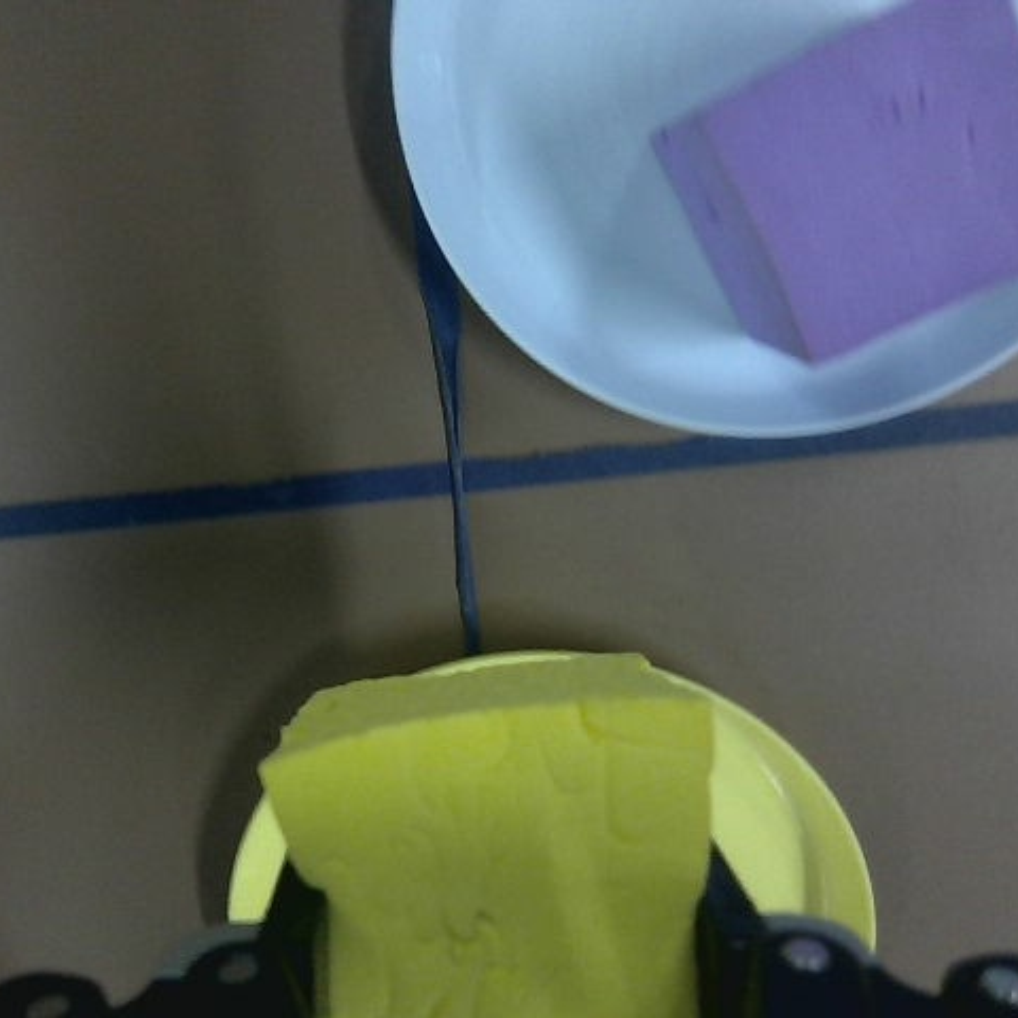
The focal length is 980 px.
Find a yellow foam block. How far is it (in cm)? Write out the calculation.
Position in the image: (499, 826)
Edges: (285, 836), (709, 836)
Size in pixels = 709 − 285 = 424 px
Physical size ≈ 5.8 cm
Distance from the camera = focal length × physical size ÷ size in pixels = 980 × 5.8 ÷ 424 = 13.4 cm
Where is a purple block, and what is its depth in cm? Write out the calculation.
Position in the image: (887, 174)
Edges: (819, 47), (941, 306)
Size in pixels = √((941 − 819)² + (306 − 47)²) = 286 px
Physical size ≈ 5.6 cm
Distance from the camera = focal length × physical size ÷ size in pixels = 980 × 5.6 ÷ 286 = 19.2 cm
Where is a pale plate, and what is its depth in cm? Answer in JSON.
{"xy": [529, 100], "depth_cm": 25.1}
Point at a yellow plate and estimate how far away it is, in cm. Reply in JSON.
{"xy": [783, 832], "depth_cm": 29.0}
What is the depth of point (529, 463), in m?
0.276
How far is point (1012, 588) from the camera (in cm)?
27.3
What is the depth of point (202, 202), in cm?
26.7
